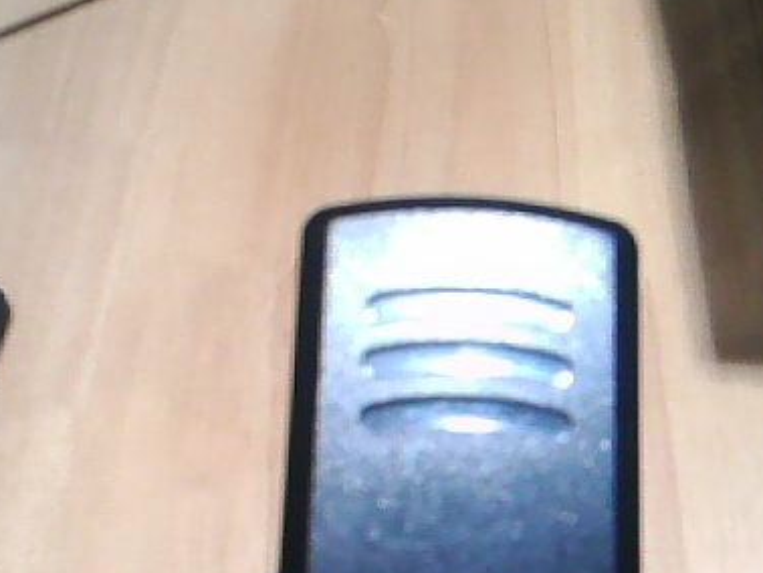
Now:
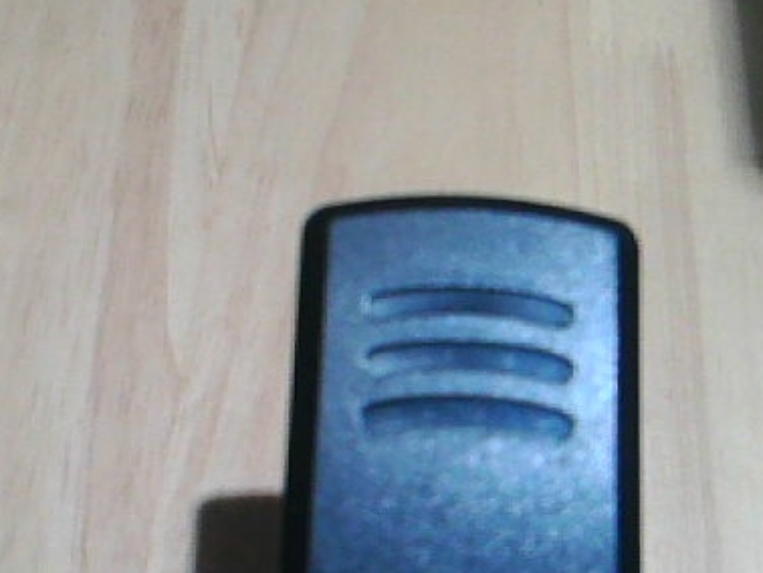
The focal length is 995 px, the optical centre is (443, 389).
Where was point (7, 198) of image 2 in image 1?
[202, 478]
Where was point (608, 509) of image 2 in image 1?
moved
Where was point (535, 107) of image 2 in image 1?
hidden
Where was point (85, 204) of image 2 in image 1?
[249, 474]
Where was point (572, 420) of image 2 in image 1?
moved
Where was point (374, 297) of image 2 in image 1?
moved
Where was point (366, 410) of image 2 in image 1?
moved
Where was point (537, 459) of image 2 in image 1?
moved
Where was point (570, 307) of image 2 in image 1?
moved
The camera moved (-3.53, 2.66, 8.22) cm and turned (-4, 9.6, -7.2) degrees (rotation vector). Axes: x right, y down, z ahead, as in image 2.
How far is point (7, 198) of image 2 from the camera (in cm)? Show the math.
Match in image 1: (202, 478)
Lens distortion: small
With the camera's turn undone = (202, 478) rotated by (4, -9.6, 7.2) degrees = (12, 368)
Shift in y = 368 - 198 = 170 px
Pixels from centre = 368 - 389 = -21 px
Depth = (focal length * move down - pixels from centre * move ahead) / shift = (995 * 2.66 - (-21) * 8.22) / 170 = (2646.7 - (-172.62)) / 170 = 2819.32 / 170 = 16.6 cm
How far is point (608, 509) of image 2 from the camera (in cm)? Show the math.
Match in image 1: it moved, so can't triangulate
Estimated depth ~ 7.9 cm
